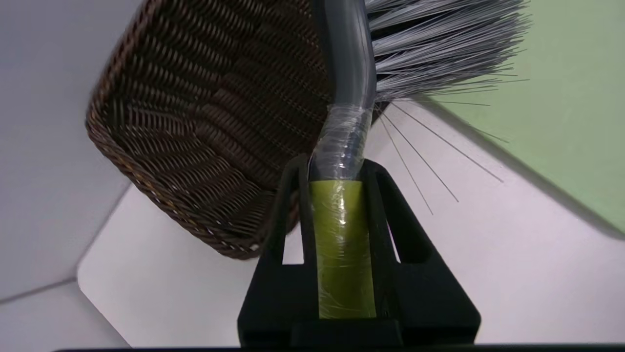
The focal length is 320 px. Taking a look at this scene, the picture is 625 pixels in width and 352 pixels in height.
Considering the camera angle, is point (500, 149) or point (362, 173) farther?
point (500, 149)

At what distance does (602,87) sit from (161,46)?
37.0cm

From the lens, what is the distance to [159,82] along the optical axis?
0.282 metres

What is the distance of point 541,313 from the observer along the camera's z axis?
27.0 cm

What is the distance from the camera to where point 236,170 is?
0.328 metres

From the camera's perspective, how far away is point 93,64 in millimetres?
247

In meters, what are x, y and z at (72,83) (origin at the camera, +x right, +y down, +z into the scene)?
(-0.188, -0.074, 0.245)

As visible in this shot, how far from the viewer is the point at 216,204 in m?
0.267

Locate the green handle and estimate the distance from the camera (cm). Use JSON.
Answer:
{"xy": [341, 244], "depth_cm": 10.9}

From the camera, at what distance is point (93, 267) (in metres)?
0.394

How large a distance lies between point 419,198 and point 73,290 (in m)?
0.431

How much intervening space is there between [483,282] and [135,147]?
0.327 meters

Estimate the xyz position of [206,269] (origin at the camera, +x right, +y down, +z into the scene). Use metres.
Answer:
(-0.119, 0.102, 0.353)

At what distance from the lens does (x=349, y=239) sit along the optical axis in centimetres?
10.9

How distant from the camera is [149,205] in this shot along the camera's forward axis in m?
0.374

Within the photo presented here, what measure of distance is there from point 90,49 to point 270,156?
17.2 cm

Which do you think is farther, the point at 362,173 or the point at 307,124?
the point at 307,124

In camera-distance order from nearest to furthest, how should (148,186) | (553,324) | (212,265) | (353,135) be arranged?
(353,135) → (148,186) → (553,324) → (212,265)
